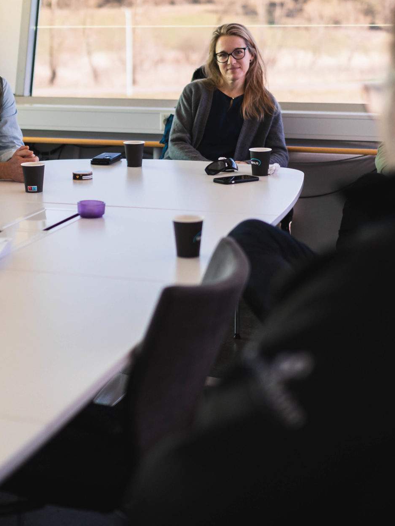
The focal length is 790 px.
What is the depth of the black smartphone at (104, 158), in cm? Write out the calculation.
Edges: (92, 158), (121, 158)
Actual size across the line of sight ~ 12.9 cm
Apparent size = 121 - 92 = 29 px
Depth = focal length * actual size / apparent size = 790 * 12.9 / 29 = 351.4 cm
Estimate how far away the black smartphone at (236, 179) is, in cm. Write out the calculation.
Edges: (213, 182), (258, 176)
Actual size across the line of sight ~ 17.3 cm
Apparent size = sqrt((258 - 213)**2 + (182 - 176)**2) = 45 px
Depth = focal length * actual size / apparent size = 790 * 17.3 / 45 = 303.7 cm
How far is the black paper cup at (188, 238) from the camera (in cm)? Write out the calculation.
Edges: (188, 214), (188, 257)
Actual size across the line of sight ~ 10.5 cm
Apparent size = 257 - 214 = 43 px
Depth = focal length * actual size / apparent size = 790 * 10.5 / 43 = 192.9 cm
